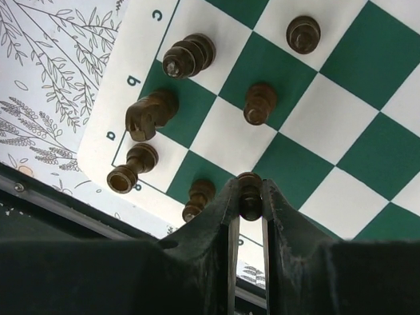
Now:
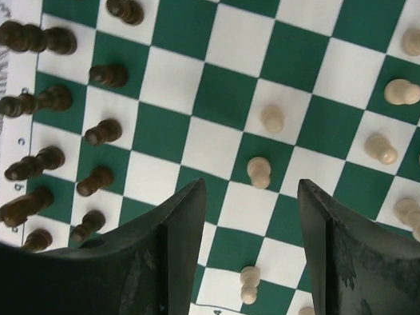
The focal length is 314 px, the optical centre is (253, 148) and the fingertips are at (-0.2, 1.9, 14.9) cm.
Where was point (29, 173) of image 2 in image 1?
[192, 69]
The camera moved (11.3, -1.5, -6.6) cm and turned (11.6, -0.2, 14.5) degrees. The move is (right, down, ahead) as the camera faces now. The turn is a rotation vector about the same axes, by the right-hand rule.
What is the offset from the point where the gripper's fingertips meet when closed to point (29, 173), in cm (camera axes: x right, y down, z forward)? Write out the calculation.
In image 1: (192, 69)
Lens distortion: small
With the camera's turn undone = (192, 69) rotated by (-11.6, 0.2, -14.5) degrees = (185, 151)
Disparity in x = 185 − 29 = 156 px
Pixels from centre = 185 − 253 = -68 px
Depth = (focal length × move right − pixels from centre × move ahead) / disparity = (314 × 11.3 − (-68) × (-6.6)) / 156 = (3548.2 − 448.8) / 156 = 3099.4 / 156 = 19.9 cm
Right of the camera ≈ -14.4 cm
Down from the camera ≈ 1.7 cm
Offset = (right, down, depth) − fingertips = (-14.4, 1.7, 19.9) − (-0.2, 1.9, 14.9) = (-14.2, -0.2, 5.0) cm
Would closing now pinch that exact spot? no
